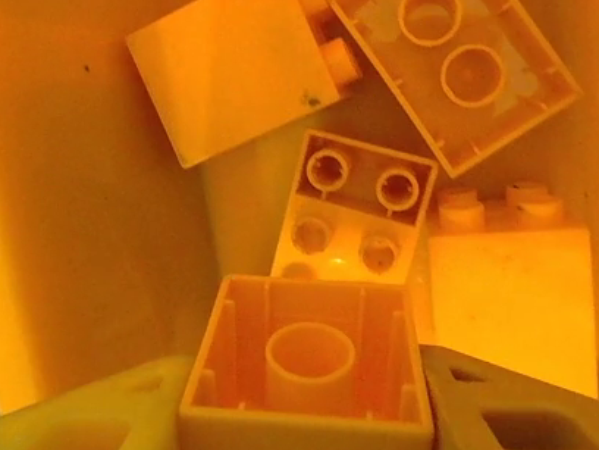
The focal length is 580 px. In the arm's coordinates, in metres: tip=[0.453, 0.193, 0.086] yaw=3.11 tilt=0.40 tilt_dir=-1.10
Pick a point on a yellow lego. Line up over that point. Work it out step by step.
Yellow lego: pixel (310, 390)
Where the gripper would land: (304, 381)
Error right in the image ≈ 0.003 m
Error up in the image ≈ 0.004 m
Image right, in the arm's axes = (cos(yaw), sin(yaw)) = (cos(3.11), sin(3.11)) = (-1.000, 0.032)
Image up, in the arm's axes = (-sin(yaw), cos(yaw)) = (-0.032, -1.000)
Move = error right × image right + error up × image up = 0.003 × (-1.000, 0.032) + 0.004 × (-0.032, -1.000) = (-0.003, -0.004) m
Goal = tip + move = (0.453, 0.193) + (-0.003, -0.004) = (0.450, 0.189) m
Length of the move = √((-0.003)² + (-0.004)²) = 0.005 m
Lined up already (within 0.02 m)? 0.005 < 0.02, so yes
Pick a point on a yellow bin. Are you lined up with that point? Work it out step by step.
Yellow bin: pixel (55, 103)
Where the gripper would land: (304, 381)
Error right in the image ≈ -0.046 m
Error up in the image ≈ 0.046 m
Image right, in the arm's axes = (cos(yaw), sin(yaw)) = (cos(3.11), sin(3.11)) = (-1.000, 0.032)
Image up, in the arm's axes = (-sin(yaw), cos(yaw)) = (-0.032, -1.000)
Move = error right × image right + error up × image up = -0.046 × (-1.000, 0.032) + 0.046 × (-0.032, -1.000) = (0.045, -0.047) m
Goal = tip + move = (0.453, 0.193) + (0.045, -0.047) = (0.498, 0.146) m
Length of the move = √(0.045² + (-0.047)²) = 0.065 m
Lined up (within 0.02 m)? 0.065 ≥ 0.02, so no
